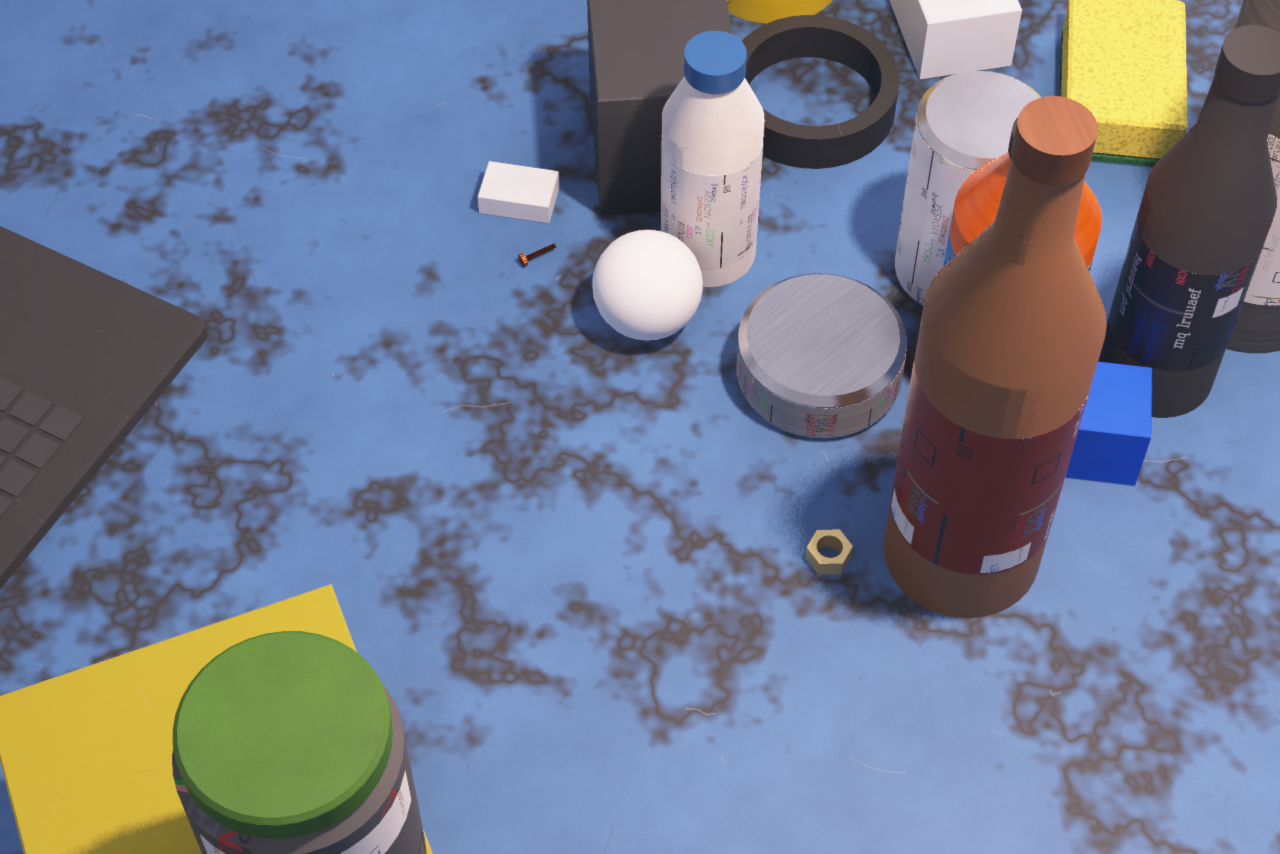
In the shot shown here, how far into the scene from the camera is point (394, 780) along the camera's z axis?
2.531ft

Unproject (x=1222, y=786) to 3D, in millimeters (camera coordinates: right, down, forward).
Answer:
(264, 163, 986)

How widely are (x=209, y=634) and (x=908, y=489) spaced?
0.317 metres

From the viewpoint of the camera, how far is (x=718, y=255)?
113.2 centimetres

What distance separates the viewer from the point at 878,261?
1.163 meters

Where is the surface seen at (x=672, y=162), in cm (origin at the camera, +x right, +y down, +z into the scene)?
(1.6, -13.2, 108.8)

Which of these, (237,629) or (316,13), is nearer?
(237,629)

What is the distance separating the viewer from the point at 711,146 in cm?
106.7

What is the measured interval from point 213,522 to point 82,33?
1.167ft

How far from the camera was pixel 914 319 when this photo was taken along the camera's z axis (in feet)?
3.742

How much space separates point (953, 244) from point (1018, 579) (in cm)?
16.1

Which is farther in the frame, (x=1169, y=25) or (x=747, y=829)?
(x=1169, y=25)

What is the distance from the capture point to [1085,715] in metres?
1.007

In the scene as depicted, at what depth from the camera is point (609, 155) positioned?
1.142 m

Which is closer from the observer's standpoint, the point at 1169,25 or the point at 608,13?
the point at 608,13

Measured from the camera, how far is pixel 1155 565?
3.457 feet

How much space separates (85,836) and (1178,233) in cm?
54.7
